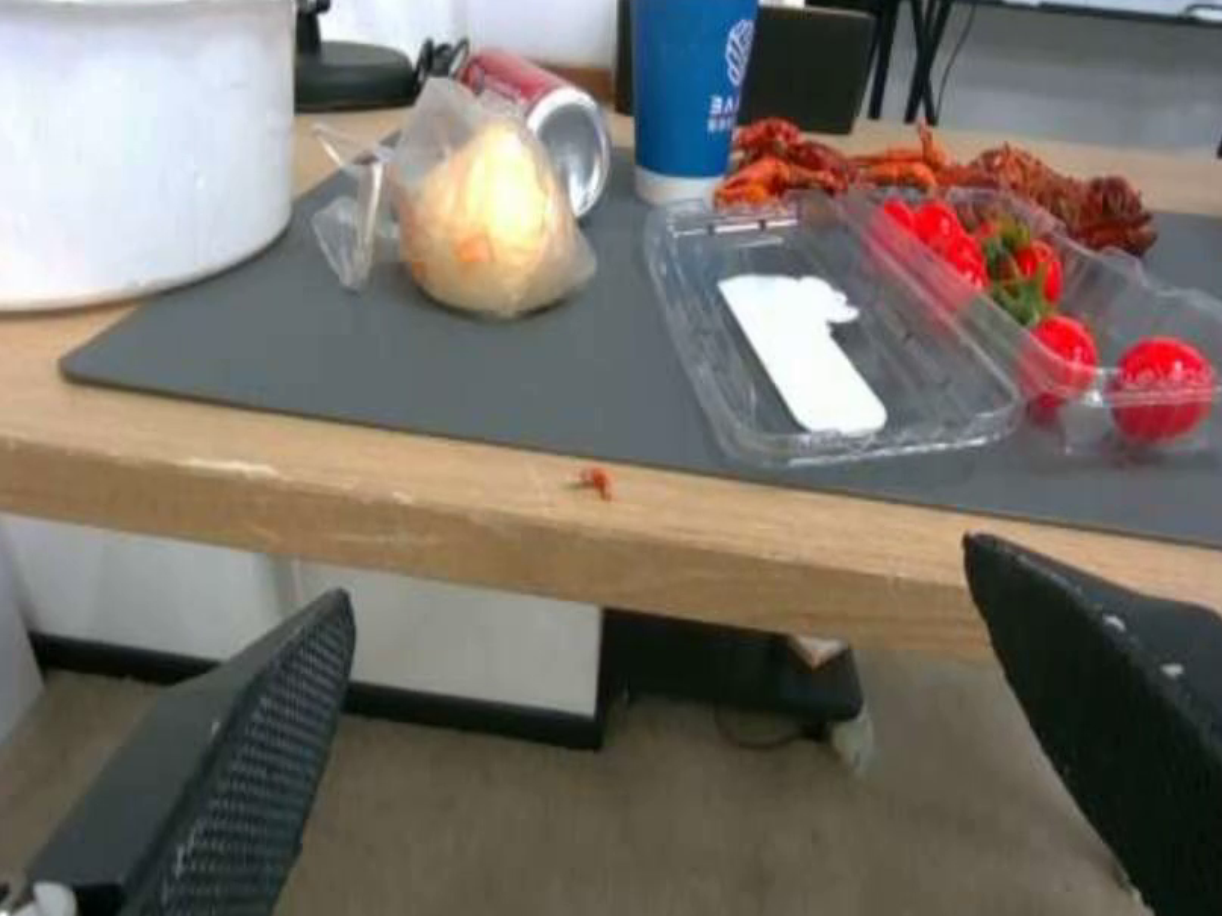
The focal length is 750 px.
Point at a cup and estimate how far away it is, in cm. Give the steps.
Location: (692, 18)
Edge pixels: (633, 87), (741, 87)
Size in the image = 741 - 633 = 108 px
Actual size ≈ 6.3 cm
Depth = focal length · actual size / size in the image = 750 · 6.3 / 108 = 43.8 cm
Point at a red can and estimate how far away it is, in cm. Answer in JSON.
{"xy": [561, 112], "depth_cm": 38.8}
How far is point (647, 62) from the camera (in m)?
0.434
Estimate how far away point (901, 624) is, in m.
0.211
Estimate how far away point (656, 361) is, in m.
0.298
